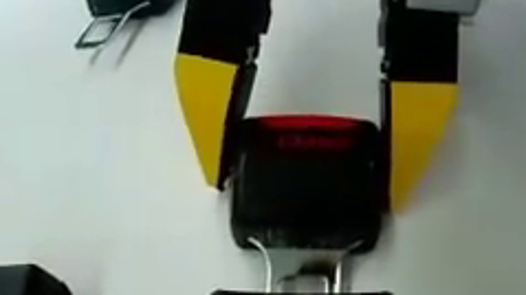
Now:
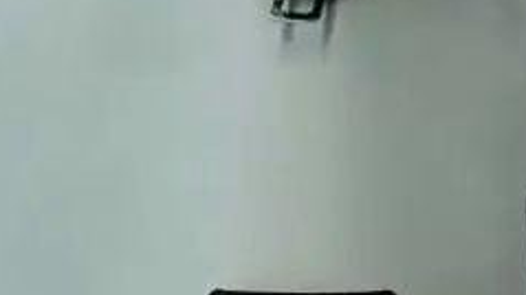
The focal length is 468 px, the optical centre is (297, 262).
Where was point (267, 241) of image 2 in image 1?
[20, 218]
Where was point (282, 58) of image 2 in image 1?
[78, 75]
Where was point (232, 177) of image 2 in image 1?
[12, 171]
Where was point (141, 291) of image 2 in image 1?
out of view
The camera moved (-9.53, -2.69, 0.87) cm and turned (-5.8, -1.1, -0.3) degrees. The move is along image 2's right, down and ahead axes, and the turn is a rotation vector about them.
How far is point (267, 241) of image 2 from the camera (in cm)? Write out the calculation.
In image 1: (20, 218)
Lens distortion: too large to triangulate
Estimated depth ~ 15.0 cm
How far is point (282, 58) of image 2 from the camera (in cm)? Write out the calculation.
In image 1: (78, 75)
Lens distortion: too large to triangulate
Estimated depth ~ 17.8 cm
